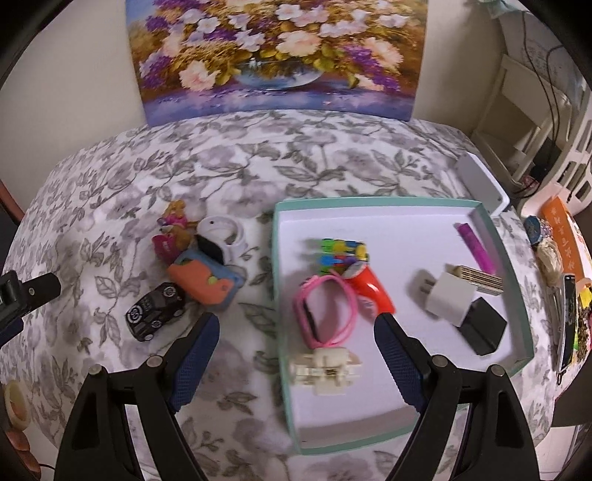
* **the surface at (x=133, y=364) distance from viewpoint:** 17 cm
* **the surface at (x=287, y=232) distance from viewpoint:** 24 cm
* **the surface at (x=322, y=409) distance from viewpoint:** 16 cm
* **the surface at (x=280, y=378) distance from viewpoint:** 18 cm
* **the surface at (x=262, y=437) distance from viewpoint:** 15 cm
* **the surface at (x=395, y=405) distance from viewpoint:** 16 cm
